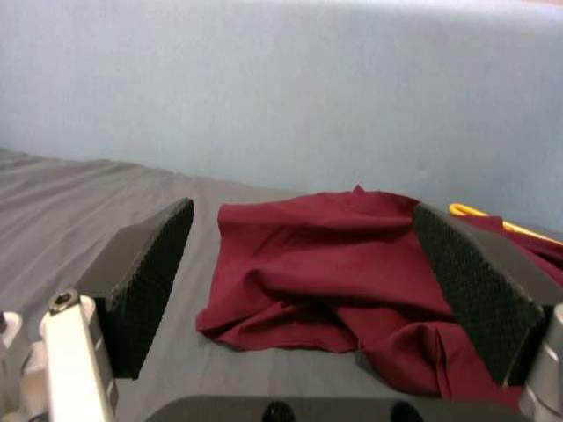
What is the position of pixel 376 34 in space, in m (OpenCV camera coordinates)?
(0.214, -0.298, 0.634)

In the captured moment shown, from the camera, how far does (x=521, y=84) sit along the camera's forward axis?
634 mm

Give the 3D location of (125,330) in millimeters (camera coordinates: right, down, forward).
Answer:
(-43, 24, 79)

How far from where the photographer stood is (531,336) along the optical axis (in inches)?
2.91

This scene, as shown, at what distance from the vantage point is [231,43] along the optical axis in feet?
2.175

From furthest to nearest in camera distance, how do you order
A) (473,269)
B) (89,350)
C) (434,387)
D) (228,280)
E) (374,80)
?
(374,80), (228,280), (434,387), (473,269), (89,350)

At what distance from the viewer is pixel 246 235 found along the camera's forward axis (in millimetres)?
421

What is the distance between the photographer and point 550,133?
654 millimetres

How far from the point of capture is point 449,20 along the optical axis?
61.6 centimetres

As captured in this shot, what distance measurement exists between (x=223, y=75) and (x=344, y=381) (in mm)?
578

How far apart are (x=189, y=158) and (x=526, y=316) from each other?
73.6 cm

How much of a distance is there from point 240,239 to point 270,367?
0.164m

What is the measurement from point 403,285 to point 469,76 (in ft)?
1.636

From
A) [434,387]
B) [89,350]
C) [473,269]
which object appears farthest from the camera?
[434,387]

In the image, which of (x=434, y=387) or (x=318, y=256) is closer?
(x=434, y=387)

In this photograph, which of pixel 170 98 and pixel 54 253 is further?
pixel 170 98

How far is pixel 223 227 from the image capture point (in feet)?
1.402

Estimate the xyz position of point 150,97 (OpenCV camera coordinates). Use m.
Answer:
(-0.319, -0.216, 0.707)

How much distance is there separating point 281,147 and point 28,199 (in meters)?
0.501

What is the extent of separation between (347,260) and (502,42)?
0.564 metres

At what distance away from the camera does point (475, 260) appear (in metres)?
0.091

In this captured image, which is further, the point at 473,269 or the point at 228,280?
the point at 228,280

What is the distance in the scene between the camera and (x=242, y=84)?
68.2 cm
